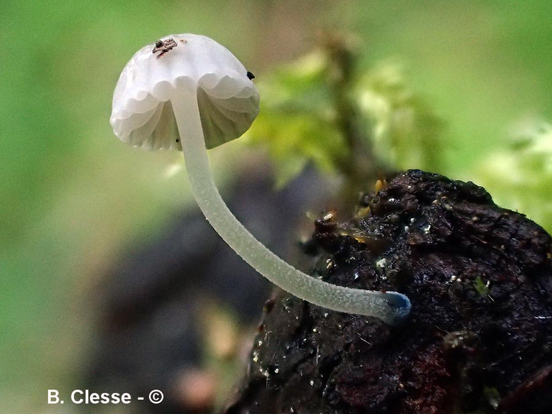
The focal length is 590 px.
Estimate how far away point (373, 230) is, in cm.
2.8
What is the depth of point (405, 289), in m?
0.026
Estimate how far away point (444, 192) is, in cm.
2.7
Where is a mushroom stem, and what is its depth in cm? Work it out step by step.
Pixel: (254, 248)
Edges: (171, 102), (394, 323)
Span in the image = sqrt((394 - 171)^2 + (323 - 102)^2) = 314 px
True span ≈ 1.4 cm
Depth = focal length * true span / span in the image = 590 * 1.4 / 314 = 2.6 cm
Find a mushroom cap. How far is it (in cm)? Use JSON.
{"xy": [175, 81], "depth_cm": 2.4}
